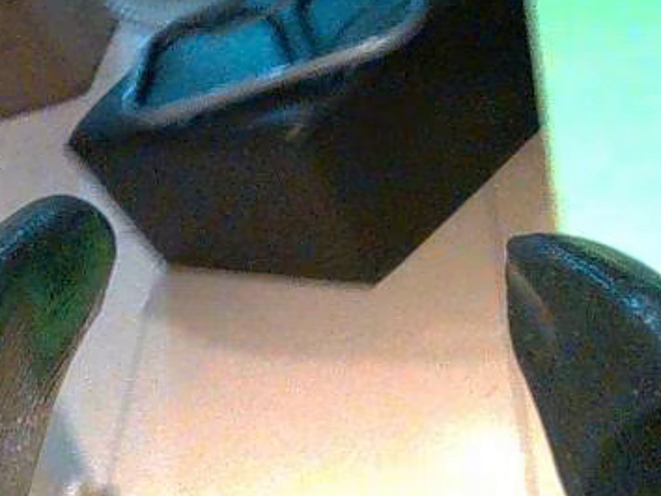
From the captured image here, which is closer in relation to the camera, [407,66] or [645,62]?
[645,62]

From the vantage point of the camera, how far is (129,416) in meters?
1.024

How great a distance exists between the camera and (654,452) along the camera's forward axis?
0.076 metres

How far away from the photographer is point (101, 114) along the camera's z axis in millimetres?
942

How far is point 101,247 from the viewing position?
101mm

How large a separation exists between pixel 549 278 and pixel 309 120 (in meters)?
0.744

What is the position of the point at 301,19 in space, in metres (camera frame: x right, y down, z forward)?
(-0.035, -0.280, 0.914)

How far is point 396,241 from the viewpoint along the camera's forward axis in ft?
3.271

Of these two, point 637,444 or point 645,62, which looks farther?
point 645,62

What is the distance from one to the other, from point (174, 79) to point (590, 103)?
0.639m

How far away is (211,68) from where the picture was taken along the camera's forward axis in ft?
2.997

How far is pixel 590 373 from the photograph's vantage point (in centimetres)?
8.6

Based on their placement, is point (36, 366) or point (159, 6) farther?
point (159, 6)

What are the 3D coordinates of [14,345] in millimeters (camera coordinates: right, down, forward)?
(-32, 10, 74)

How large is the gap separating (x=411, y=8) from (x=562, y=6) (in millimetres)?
419

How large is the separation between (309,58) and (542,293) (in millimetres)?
795

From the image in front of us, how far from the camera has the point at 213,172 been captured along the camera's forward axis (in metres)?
0.905

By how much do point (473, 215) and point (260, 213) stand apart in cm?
28.8

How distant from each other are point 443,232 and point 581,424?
95.6 cm

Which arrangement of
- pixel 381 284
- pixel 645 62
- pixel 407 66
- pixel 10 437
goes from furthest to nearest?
pixel 381 284, pixel 407 66, pixel 645 62, pixel 10 437

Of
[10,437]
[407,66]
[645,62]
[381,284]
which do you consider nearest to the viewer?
[10,437]

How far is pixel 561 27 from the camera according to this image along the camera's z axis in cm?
43.1

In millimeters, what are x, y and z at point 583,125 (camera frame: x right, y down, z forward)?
(123, -61, 387)
